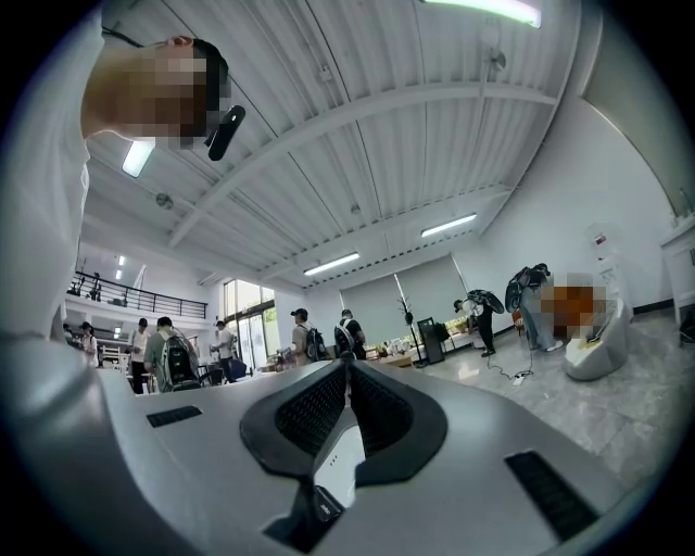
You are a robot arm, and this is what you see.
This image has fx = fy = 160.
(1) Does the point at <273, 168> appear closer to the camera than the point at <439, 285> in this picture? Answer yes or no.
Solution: yes
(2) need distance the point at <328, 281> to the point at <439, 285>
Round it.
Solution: ~318 centimeters
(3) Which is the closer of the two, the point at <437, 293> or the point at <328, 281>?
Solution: the point at <437, 293>
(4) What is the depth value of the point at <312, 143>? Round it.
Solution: ~133 centimeters
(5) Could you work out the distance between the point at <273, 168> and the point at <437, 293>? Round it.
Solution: ~444 centimeters
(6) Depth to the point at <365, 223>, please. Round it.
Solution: ~278 centimeters
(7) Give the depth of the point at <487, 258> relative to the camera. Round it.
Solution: ~375 centimeters
